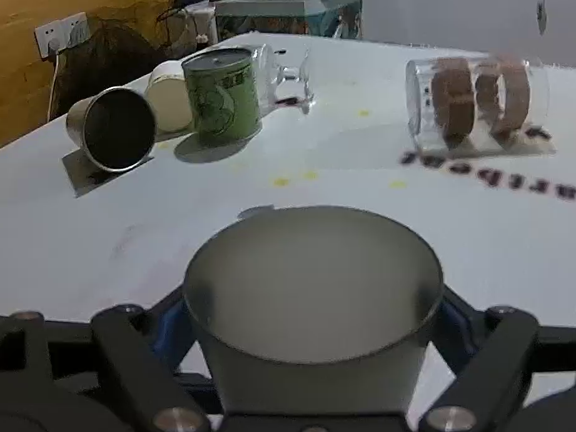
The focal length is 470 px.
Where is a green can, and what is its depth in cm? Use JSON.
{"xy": [219, 77], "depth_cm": 44.1}
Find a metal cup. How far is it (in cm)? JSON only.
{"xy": [112, 125], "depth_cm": 44.1}
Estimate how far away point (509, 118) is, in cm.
41.0
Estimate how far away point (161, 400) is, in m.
0.060
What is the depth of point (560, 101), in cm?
50.7
